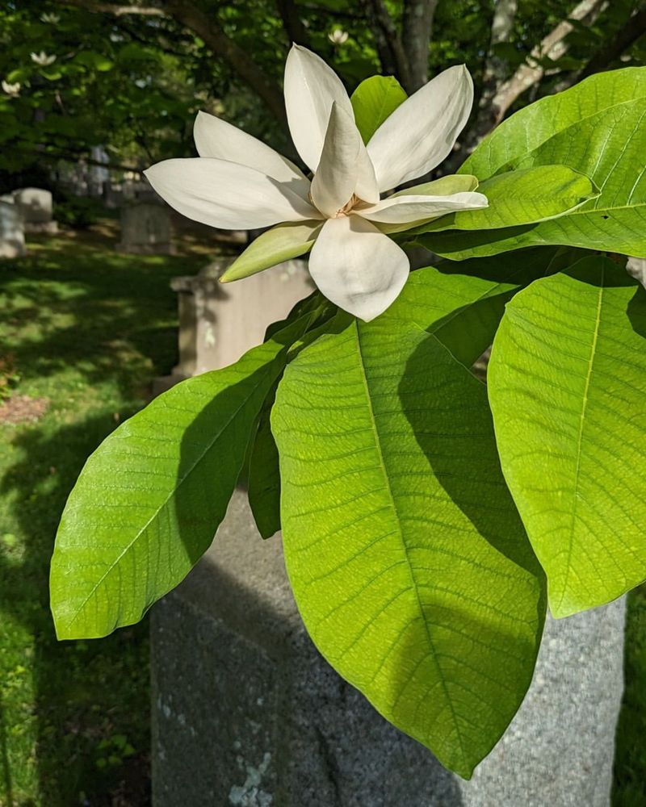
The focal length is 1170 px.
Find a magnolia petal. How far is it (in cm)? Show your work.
Position in the image: (226, 194)
Edge pixels: (144, 172), (320, 214)
Size in the image = √((320 − 144)² + (214 − 172)²) = 181 px
Real size ≈ 11.3 cm
Depth = focal length × real size ÷ size in the image = 1170 × 11.3 ÷ 181 = 73.0 cm
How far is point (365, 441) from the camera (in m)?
0.638
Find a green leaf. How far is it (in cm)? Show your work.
Position in the image: (407, 534)
Edge pixels: (346, 318), (471, 770)
Size in the image = √((471 − 346)² + (770 − 318)²) = 469 px
Real size ≈ 24.4 cm
Depth = focal length × real size ÷ size in the image = 1170 × 24.4 ÷ 469 = 60.9 cm
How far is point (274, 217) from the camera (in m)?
0.731
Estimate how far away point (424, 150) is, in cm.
75.6
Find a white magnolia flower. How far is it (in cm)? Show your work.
Position in the image: (333, 186)
Edge pixels: (169, 202), (471, 178)
Size in the image = √((471 − 169)² + (202 − 178)²) = 303 px
Real size ≈ 18.9 cm
Depth = focal length × real size ÷ size in the image = 1170 × 18.9 ÷ 303 = 73.0 cm
